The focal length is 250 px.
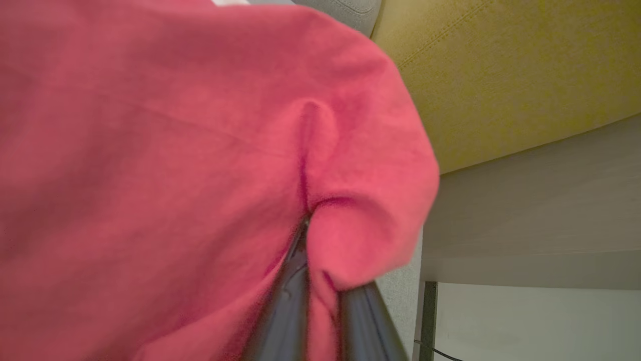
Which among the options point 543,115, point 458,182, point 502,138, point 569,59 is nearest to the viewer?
point 569,59

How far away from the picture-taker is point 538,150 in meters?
0.415

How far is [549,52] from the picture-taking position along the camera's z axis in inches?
10.80

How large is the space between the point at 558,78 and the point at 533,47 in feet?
0.205

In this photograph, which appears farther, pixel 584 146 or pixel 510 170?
pixel 510 170

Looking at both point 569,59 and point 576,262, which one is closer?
point 569,59

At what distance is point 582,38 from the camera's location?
0.252 m

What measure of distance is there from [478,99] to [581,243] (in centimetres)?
25.8

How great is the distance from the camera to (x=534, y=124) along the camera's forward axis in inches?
14.45

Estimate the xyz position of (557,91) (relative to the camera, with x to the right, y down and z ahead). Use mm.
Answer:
(313, -144, 312)

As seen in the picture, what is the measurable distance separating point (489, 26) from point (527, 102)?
0.131m

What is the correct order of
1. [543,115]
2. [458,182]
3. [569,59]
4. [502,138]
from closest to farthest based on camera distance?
[569,59]
[543,115]
[502,138]
[458,182]

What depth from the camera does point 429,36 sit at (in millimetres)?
322

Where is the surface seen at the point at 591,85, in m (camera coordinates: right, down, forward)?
(0.343, -0.145, 0.293)

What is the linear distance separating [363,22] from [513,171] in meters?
0.367

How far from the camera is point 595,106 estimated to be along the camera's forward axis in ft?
1.031

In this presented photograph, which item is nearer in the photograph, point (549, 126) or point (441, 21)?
point (441, 21)

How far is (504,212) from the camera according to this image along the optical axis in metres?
0.438

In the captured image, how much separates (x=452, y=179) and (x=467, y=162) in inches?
2.52

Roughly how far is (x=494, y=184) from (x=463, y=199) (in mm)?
62

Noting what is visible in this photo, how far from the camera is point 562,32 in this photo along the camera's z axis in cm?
25.4

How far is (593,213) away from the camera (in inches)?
13.25

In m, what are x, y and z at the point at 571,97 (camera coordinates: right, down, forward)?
(0.336, -0.138, 0.315)
